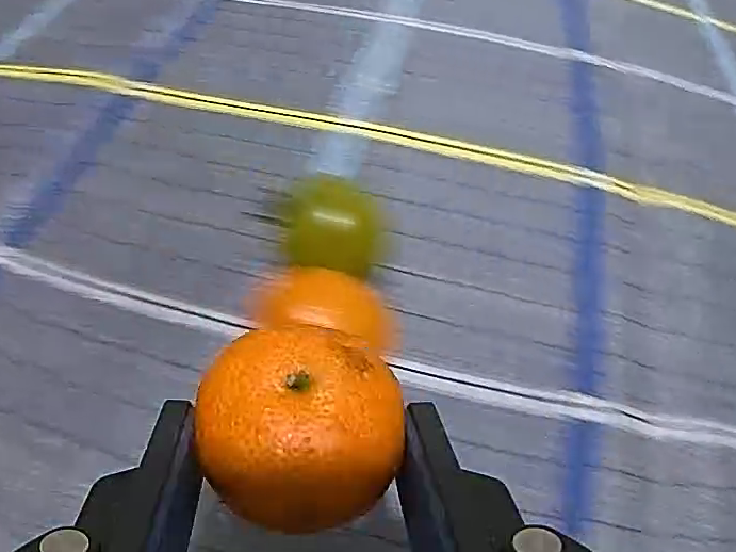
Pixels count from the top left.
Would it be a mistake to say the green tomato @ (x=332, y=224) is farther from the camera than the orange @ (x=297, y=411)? No.
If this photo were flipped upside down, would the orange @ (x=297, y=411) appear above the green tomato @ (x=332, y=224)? Yes.
